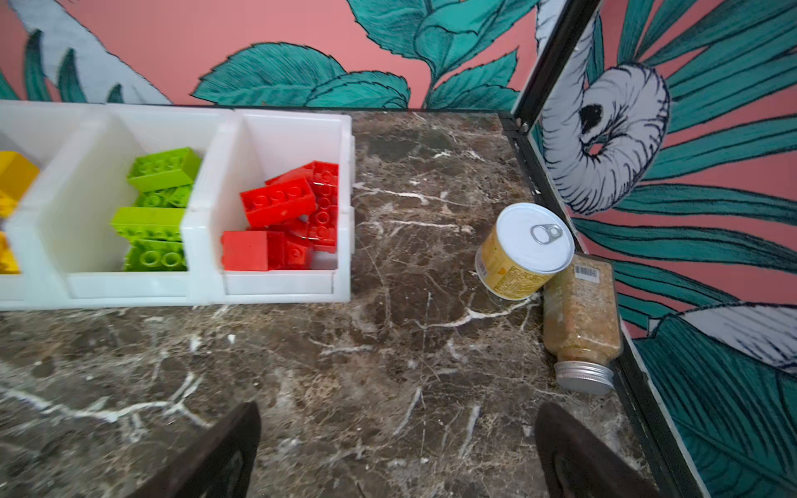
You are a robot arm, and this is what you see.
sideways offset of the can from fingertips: 0.12 metres to the right
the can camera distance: 0.26 metres
